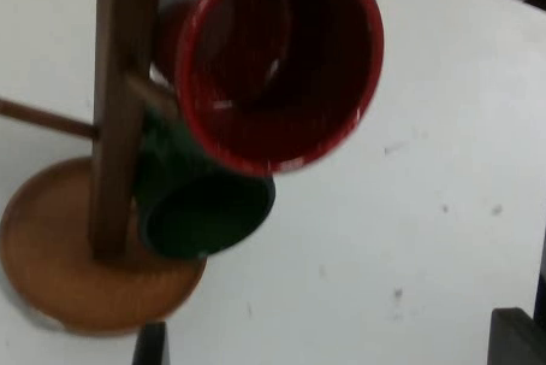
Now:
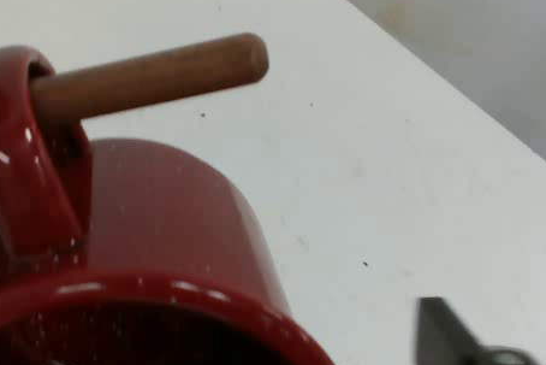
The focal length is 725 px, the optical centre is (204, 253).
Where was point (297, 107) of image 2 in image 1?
out of view
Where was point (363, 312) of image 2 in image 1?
hidden
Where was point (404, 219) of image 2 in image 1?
hidden
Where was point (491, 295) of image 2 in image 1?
[415, 74]
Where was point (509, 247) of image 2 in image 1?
[416, 41]
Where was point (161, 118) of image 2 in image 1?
hidden
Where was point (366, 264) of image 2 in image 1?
hidden
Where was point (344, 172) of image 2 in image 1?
hidden
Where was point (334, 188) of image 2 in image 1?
hidden
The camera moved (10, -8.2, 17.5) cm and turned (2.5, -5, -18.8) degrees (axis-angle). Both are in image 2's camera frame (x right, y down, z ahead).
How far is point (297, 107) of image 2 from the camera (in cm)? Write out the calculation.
Same point in image 1: out of view, so can't triangulate
Estimated depth ~ 53.0 cm
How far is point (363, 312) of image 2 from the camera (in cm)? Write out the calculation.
Same point in image 1: hidden, so can't triangulate
Estimated depth ~ 44.4 cm
